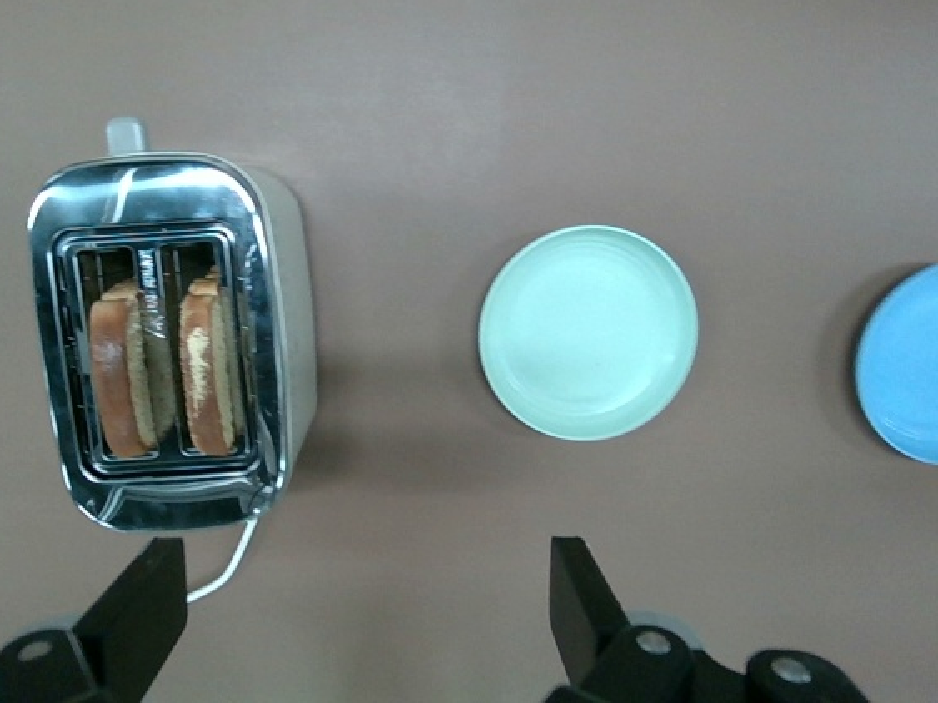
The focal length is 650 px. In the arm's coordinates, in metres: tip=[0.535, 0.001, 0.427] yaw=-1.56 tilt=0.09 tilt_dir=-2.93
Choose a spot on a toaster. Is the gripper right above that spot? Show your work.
Toaster: at (150, 220)
Spot straight below the gripper: (390, 296)
Error right in the image ≈ -0.142 m
Error up in the image ≈ 0.079 m
Image right, in the arm's axes = (cos(yaw), sin(yaw)) = (cos(-1.56), sin(-1.56)) = (0.011, -1.000)
Image up, in the arm's axes = (-sin(yaw), cos(yaw)) = (1.000, 0.011)
Move = error right × image right + error up × image up = -0.142 × (0.011, -1.000) + 0.079 × (1.000, 0.011) = (0.077, 0.143) m
Target = tip + move = (0.535, 0.001) + (0.077, 0.143) = (0.612, 0.144) m
Distance to move = √(0.077² + 0.143²) = 0.162 m
Lined up (within 0.02 m)? 0.162 ≥ 0.02, so no
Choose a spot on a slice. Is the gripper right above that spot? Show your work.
Slice: at (207, 319)
Spot straight below the gripper: (390, 296)
Error right in the image ≈ -0.103 m
Error up in the image ≈ 0.022 m (measured parallel to the ground, though from here the point appears below the landing spot)
Image right, in the arm's axes = (cos(yaw), sin(yaw)) = (cos(-1.56), sin(-1.56)) = (0.011, -1.000)
Image up, in the arm's axes = (-sin(yaw), cos(yaw)) = (1.000, 0.011)
Move = error right × image right + error up × image up = -0.103 × (0.011, -1.000) + 0.022 × (1.000, 0.011) = (0.021, 0.103) m
Target = tip + move = (0.535, 0.001) + (0.021, 0.103) = (0.556, 0.104) m
Distance to move = √(0.021² + 0.103²) = 0.105 m
Lined up (within 0.02 m)? 0.105 ≥ 0.02, so no
